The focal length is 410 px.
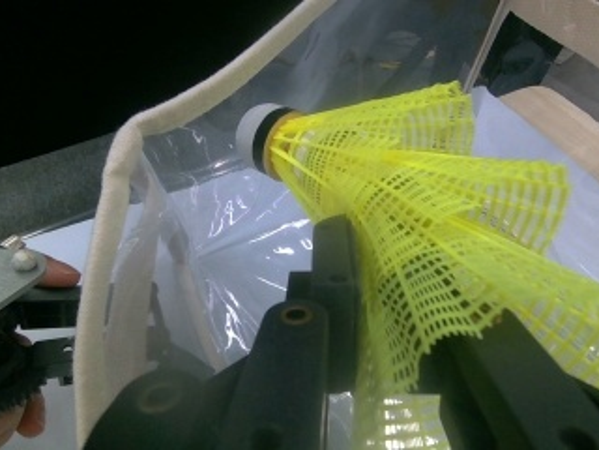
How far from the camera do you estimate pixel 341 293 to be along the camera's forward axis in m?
0.075

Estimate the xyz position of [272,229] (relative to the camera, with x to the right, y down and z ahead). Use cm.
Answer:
(-2.1, 0.4, 33.1)

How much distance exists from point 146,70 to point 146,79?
27 mm

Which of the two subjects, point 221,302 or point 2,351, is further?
point 221,302

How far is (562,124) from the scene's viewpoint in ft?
1.372

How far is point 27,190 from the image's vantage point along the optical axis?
1279 millimetres

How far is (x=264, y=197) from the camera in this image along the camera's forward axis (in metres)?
0.351

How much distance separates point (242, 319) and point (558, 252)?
248mm

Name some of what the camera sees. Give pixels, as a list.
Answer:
- yellow shuttlecock (438, 216)

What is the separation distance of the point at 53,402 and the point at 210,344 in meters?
0.100

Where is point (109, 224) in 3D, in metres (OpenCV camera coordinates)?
(-0.054, 0.000, 0.119)

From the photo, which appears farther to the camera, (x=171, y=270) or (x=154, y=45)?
(x=154, y=45)

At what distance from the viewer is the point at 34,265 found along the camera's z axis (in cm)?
12.1

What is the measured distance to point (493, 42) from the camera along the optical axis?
259mm

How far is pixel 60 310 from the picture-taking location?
0.168 metres

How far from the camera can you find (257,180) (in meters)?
0.362

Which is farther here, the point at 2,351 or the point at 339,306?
the point at 2,351

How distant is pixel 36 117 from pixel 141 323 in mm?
1025
